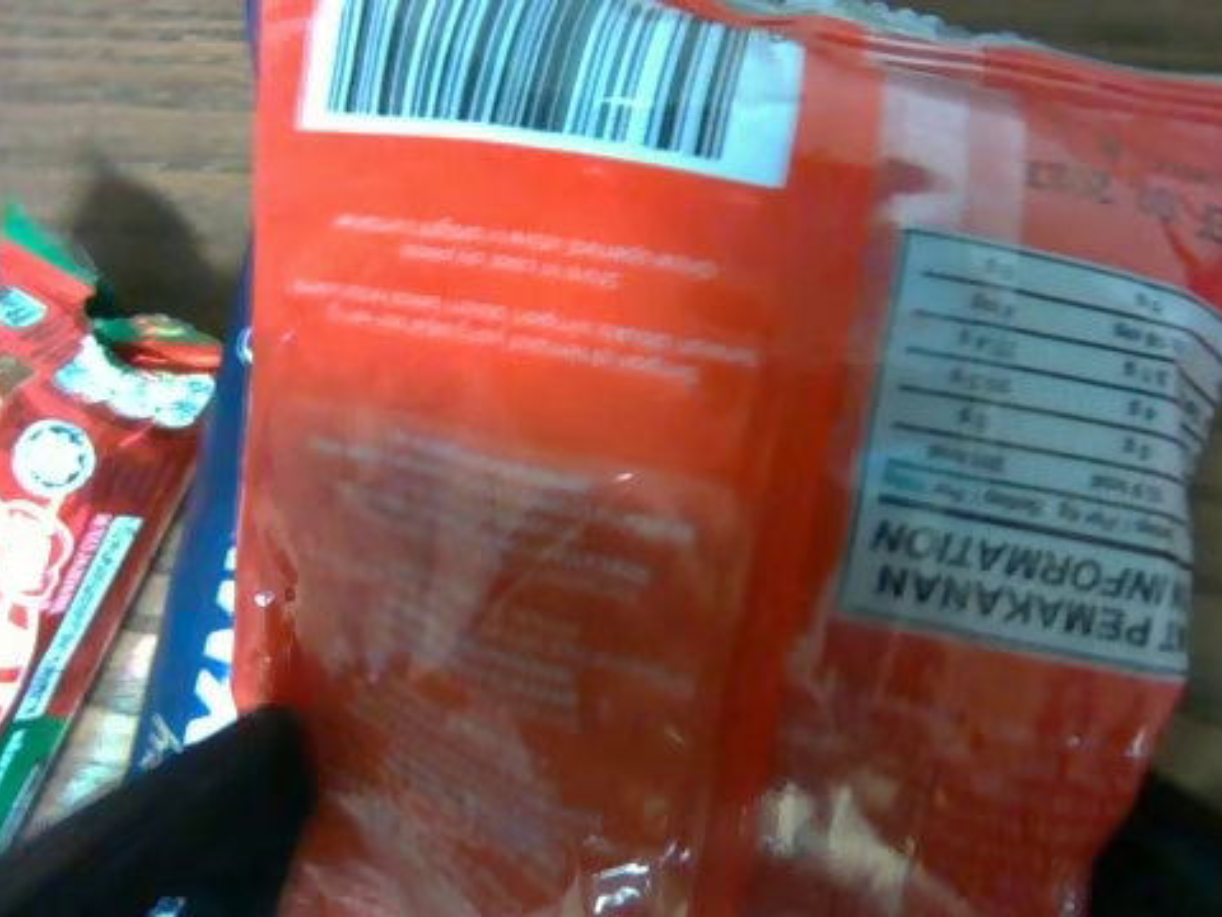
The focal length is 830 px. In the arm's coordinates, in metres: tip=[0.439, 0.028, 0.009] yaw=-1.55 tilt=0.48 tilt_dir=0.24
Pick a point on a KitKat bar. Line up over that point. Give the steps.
KitKat bar: pixel (47, 485)
Going straight down, the gripper lands at: (641, 752)
Error right in the image ≈ -0.075 m
Error up in the image ≈ 0.031 m
Image right, in the arm's axes = (cos(yaw), sin(yaw)) = (cos(-1.55), sin(-1.55)) = (0.021, -1.000)
Image up, in the arm's axes = (-sin(yaw), cos(yaw)) = (1.000, 0.021)
Move = error right × image right + error up × image up = -0.075 × (0.021, -1.000) + 0.031 × (1.000, 0.021) = (0.029, 0.076) m
Goal = tip + move = (0.439, 0.028) + (0.029, 0.076) = (0.468, 0.104) m
Length of the move = √(0.029² + 0.076²) = 0.081 m
Lined up to begin with (within 0.02 m)? 0.081 ≥ 0.02, so no
